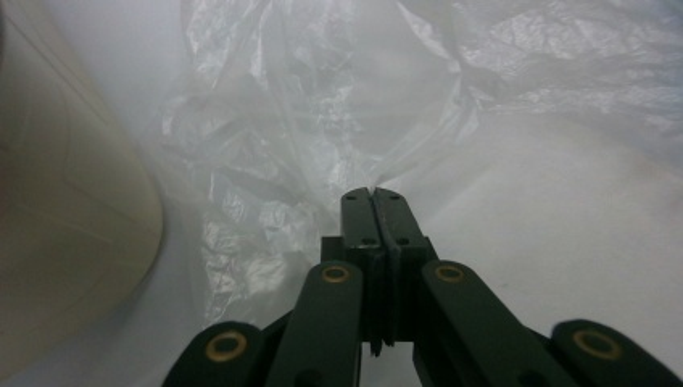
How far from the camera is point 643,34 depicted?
150mm

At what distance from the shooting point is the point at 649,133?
0.135 m

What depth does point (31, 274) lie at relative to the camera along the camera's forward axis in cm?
6.9

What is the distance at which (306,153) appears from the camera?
0.130 meters

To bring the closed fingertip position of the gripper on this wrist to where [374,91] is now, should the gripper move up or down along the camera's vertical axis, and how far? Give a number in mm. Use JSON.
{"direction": "up", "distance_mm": 48}

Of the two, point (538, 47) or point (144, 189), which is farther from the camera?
point (538, 47)

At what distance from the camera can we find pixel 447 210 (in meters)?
0.124

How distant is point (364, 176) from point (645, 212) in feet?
0.334

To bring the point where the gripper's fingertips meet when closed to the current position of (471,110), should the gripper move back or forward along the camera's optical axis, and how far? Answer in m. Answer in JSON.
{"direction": "forward", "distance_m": 0.023}

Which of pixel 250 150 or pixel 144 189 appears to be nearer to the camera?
pixel 144 189

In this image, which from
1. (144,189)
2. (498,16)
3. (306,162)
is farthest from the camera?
(498,16)

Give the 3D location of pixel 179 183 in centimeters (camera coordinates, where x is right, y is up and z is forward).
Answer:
(-5.7, 0.4, 12.3)

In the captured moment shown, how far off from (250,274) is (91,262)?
45 mm

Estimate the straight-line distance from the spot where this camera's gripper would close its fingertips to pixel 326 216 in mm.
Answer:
17

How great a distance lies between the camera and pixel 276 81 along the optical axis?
138 millimetres

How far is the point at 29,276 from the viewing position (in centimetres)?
6.8

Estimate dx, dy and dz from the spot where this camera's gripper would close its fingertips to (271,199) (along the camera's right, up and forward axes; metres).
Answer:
(-0.034, 0.006, 0.010)

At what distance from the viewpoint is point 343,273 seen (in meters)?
0.071

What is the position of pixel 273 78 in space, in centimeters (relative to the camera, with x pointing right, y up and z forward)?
(-2.7, 4.6, 13.9)

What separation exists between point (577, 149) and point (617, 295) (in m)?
0.054

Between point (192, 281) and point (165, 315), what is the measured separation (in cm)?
1.3

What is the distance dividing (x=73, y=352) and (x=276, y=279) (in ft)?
0.211

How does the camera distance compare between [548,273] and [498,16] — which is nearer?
[548,273]

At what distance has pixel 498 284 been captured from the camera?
116mm

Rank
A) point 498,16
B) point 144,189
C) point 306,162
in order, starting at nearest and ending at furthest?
point 144,189 → point 306,162 → point 498,16

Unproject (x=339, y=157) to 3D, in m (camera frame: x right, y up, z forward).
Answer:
(-0.001, 0.014, 0.130)

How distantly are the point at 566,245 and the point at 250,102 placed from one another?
0.126 m
